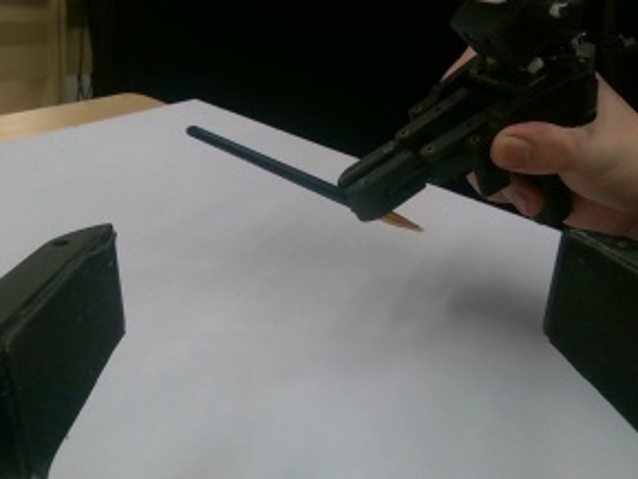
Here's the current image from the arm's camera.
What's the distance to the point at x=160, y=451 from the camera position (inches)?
Approximately 7.5 inches.

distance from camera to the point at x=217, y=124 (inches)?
Approximately 21.7 inches.

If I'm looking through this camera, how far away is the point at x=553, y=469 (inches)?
Approximately 9.4 inches.

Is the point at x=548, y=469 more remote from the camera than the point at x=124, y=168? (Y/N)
N.

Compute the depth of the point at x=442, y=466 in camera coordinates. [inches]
Approximately 8.8 inches.

